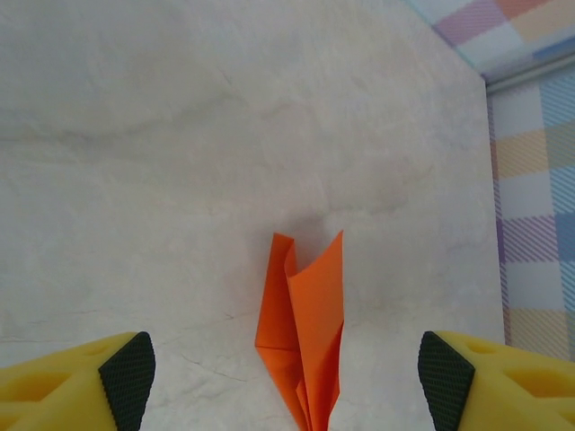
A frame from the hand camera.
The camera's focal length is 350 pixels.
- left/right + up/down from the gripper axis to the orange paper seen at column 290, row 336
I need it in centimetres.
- 0.7 cm right; 15.2 cm down.
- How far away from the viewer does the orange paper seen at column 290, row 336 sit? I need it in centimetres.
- 30.2 cm.
